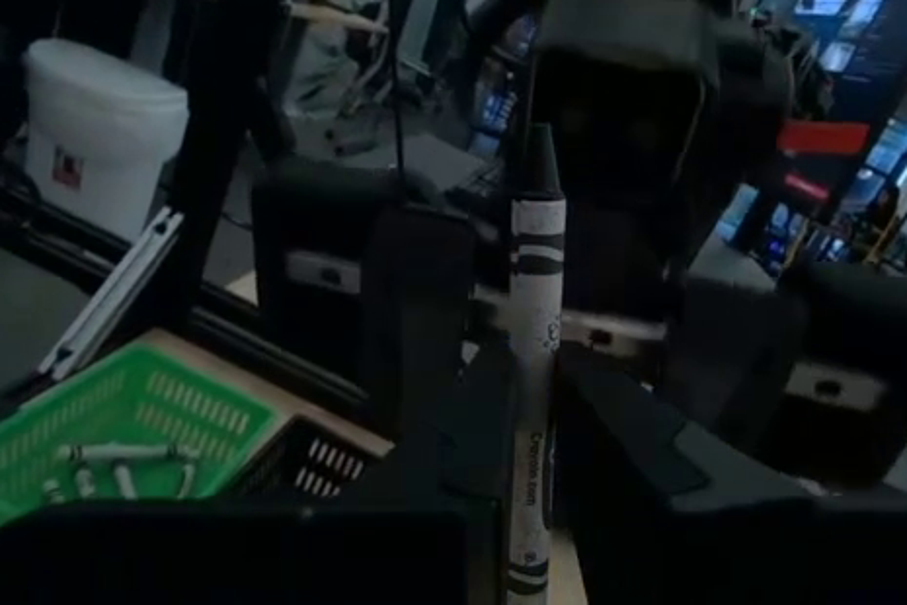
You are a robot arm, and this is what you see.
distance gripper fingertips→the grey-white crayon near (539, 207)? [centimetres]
2.9
